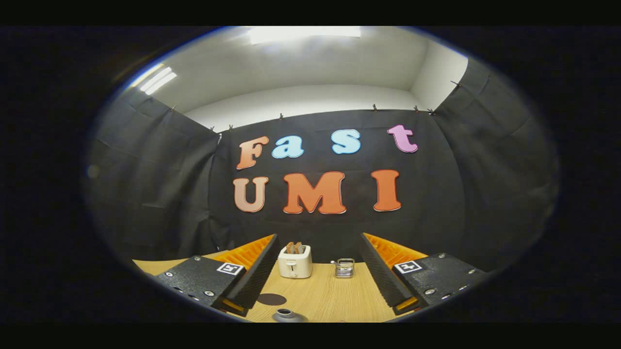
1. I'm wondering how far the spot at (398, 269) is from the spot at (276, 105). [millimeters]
1742
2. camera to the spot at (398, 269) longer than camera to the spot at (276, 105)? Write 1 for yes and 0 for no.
0
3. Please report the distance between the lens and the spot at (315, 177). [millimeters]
953
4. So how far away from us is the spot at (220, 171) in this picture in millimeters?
1085
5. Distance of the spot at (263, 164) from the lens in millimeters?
1041
